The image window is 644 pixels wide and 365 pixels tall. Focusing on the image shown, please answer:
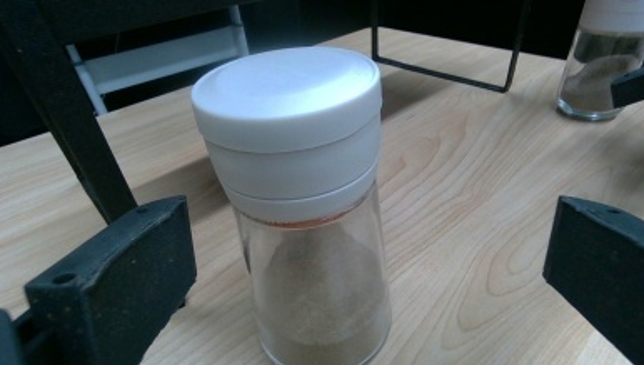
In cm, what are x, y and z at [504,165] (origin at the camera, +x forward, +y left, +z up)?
(31.6, -16.2, 1.5)

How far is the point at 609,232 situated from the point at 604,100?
1.195 ft

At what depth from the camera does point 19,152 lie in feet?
1.241

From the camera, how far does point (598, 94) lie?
34.8 centimetres

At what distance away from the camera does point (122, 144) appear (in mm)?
383

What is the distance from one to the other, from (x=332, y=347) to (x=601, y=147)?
32.9 centimetres

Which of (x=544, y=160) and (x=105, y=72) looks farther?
(x=105, y=72)

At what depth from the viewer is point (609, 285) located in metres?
0.073

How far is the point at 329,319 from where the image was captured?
0.489 feet

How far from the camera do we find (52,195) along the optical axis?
0.314 metres

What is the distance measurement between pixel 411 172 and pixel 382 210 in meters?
0.058

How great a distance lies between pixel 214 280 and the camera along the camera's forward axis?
0.760 feet

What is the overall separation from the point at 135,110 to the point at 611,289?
487mm

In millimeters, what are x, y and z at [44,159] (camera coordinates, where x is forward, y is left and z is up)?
(363, 276, 23)

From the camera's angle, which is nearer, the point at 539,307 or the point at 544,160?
the point at 539,307

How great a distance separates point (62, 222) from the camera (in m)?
0.285

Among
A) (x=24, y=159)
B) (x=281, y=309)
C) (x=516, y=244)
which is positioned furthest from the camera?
(x=24, y=159)

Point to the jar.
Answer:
[302,214]
